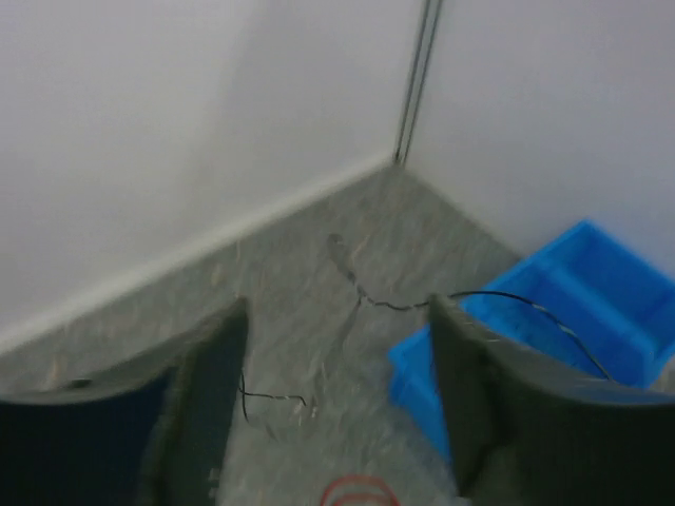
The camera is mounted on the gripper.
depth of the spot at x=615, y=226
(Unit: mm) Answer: 687mm.
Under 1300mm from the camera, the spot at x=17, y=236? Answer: yes
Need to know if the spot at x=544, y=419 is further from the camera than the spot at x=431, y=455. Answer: no
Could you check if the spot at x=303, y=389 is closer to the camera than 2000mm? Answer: yes
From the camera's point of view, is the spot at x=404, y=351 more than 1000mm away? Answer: no
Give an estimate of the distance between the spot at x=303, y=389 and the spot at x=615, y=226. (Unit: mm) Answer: About 576mm, straight-line.
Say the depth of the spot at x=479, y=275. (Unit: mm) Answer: It's roughly 765mm from the lens.
